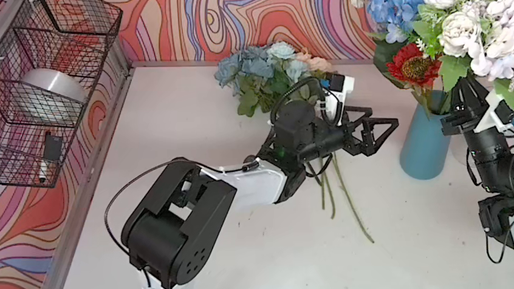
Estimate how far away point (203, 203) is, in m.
0.523
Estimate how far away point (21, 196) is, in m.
0.848
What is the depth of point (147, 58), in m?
1.265
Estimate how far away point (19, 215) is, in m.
0.838
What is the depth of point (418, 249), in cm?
91.6
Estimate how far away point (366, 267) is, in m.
0.880
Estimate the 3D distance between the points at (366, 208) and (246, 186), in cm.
40.6
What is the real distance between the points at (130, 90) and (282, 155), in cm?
60.9
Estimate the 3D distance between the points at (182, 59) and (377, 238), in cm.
73.7
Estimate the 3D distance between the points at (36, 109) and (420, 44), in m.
0.626
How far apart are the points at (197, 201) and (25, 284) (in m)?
0.561
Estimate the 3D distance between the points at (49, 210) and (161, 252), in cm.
49.9
